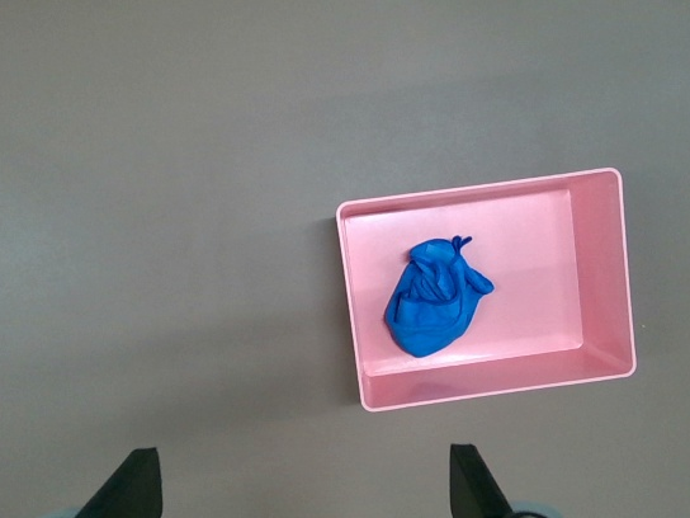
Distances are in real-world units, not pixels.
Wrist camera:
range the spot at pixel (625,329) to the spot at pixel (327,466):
415 mm.
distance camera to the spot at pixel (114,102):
624 mm.
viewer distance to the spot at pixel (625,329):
567 mm.
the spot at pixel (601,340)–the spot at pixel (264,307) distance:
432 mm.
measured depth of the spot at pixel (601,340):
615 mm.
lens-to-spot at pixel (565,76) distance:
634 mm.
